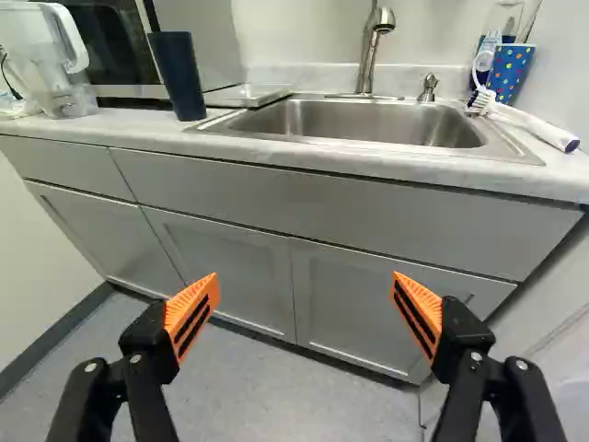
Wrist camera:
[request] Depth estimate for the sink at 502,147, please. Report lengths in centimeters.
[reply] About 34.6 cm.
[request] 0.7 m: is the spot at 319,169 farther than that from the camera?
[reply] nope
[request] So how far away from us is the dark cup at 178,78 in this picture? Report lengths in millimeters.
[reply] 475 mm from the camera.
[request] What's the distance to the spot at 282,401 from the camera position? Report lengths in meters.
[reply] 0.775 m or so.
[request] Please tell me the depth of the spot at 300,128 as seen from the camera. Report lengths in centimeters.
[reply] It's roughly 80.1 cm from the lens.
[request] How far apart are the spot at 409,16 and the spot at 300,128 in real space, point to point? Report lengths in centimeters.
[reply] Best guess: 46.7 cm.
